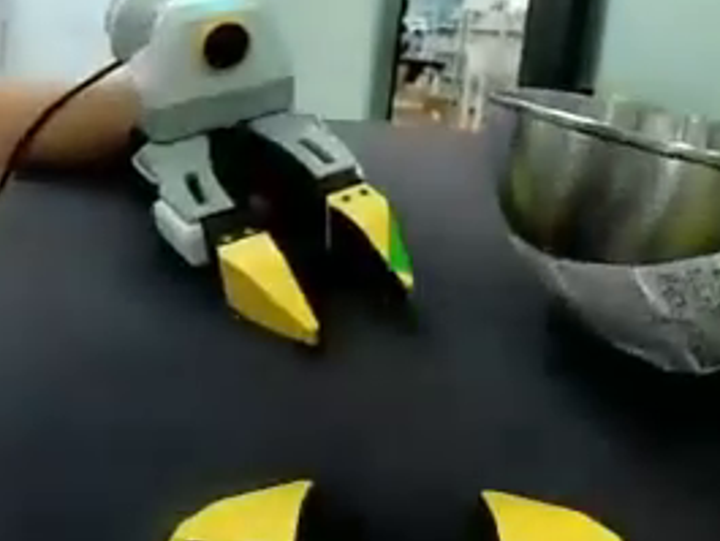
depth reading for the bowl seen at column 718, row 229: 122 millimetres
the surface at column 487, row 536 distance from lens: 98 millimetres
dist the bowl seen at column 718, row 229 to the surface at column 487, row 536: 91 millimetres
